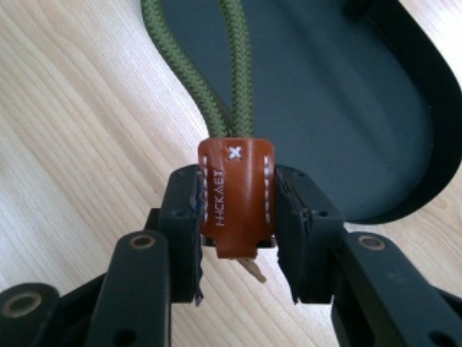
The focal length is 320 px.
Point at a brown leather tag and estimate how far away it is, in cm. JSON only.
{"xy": [234, 158], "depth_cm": 9.0}
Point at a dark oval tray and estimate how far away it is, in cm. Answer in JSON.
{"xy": [360, 109], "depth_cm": 25.0}
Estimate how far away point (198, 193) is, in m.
0.089
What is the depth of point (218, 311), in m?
0.226
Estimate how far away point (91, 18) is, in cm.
24.4
